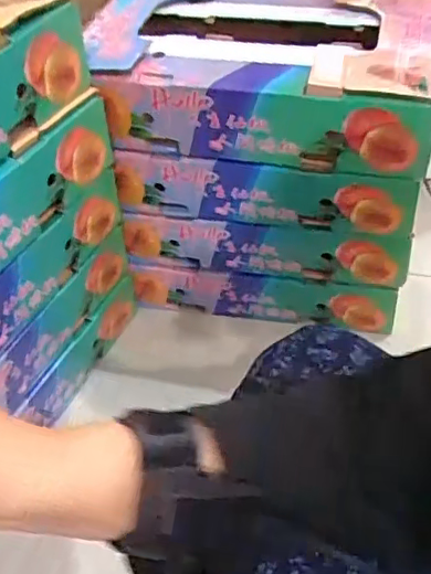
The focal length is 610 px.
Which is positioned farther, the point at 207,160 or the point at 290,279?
the point at 290,279

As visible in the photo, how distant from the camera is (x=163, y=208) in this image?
2.518 ft

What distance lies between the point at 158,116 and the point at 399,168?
263 mm

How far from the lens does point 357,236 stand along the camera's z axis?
73.5 centimetres

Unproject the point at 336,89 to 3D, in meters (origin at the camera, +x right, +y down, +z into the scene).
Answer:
(0.117, -0.191, 0.587)

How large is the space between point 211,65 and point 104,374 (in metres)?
0.420

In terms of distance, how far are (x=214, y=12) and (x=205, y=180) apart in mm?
204

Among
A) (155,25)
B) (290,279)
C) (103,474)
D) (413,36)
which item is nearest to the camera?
(103,474)

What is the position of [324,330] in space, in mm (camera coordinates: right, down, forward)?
(99, 40, 555)

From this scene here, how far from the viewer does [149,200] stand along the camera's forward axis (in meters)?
0.763

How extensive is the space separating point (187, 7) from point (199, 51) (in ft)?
0.322

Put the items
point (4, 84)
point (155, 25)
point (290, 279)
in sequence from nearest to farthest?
1. point (4, 84)
2. point (155, 25)
3. point (290, 279)

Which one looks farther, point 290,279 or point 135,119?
point 290,279

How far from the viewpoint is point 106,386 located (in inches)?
32.04

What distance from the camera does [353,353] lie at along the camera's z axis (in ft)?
1.752

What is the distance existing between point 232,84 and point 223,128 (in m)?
0.056

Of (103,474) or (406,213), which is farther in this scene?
(406,213)

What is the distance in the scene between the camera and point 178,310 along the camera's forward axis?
35.62 inches

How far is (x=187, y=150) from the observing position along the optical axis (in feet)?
2.263

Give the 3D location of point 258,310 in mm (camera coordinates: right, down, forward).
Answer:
(61, 34, 876)

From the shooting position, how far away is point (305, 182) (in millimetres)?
678

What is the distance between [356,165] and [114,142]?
0.894 ft

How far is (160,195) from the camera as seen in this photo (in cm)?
75.2
